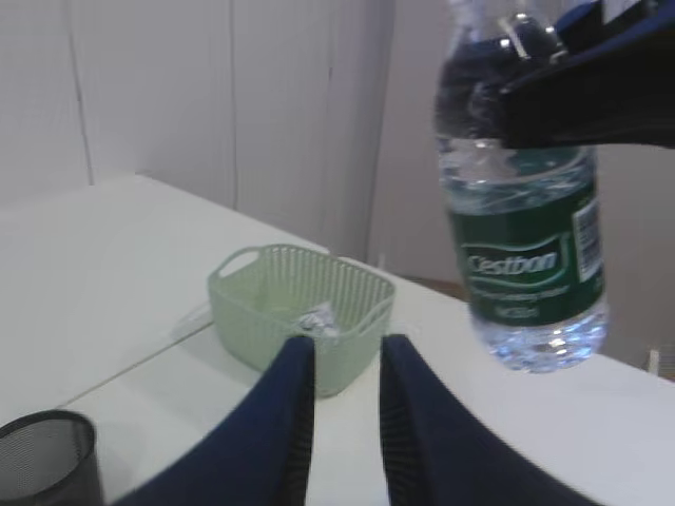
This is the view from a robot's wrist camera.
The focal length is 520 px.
How far back from the lens is the point at (454, 351)? 25.6 inches
Is it more than 2 inches from the camera to the point at (416, 354)? Yes
I need to know which of the point at (569, 404) and the point at (228, 201) is farther from the camera. The point at (228, 201)
What's the depth to the point at (435, 229)? 74.2 inches
Camera-wise, the point at (421, 308) or the point at (236, 58), which is closer? The point at (421, 308)
